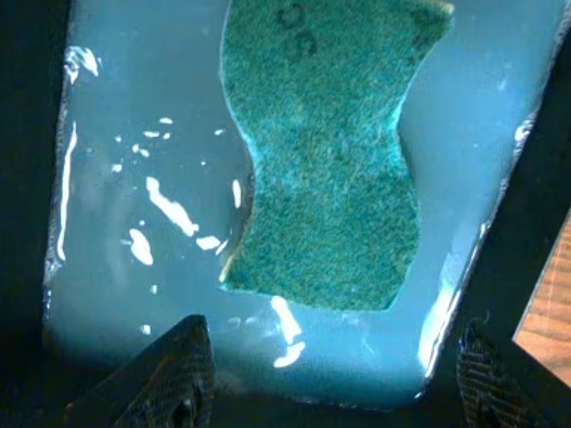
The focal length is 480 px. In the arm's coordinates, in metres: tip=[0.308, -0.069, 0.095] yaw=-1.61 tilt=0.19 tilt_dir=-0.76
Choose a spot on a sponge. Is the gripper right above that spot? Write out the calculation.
Sponge: pixel (326, 149)
Spot straight below the gripper: (304, 190)
Gap right in the image ≈ 0.007 m
Gap up in the image ≈ 0.016 m
Image right, in the arm's axes = (cos(yaw), sin(yaw)) = (cos(-1.61), sin(-1.61)) = (-0.039, -0.999)
Image up, in the arm's axes = (-sin(yaw), cos(yaw)) = (0.999, -0.039)
Move = gap right · image right + gap up · image up = 0.007 · (-0.039, -0.999) + 0.016 · (0.999, -0.039) = (0.016, -0.008) m
Goal = tip + move = (0.308, -0.069) + (0.016, -0.008) = (0.324, -0.077) m
Distance to move = √(0.016² + (-0.008)²) = 0.018 m
Lined up (within 0.02 m)? 0.018 < 0.02, so yes
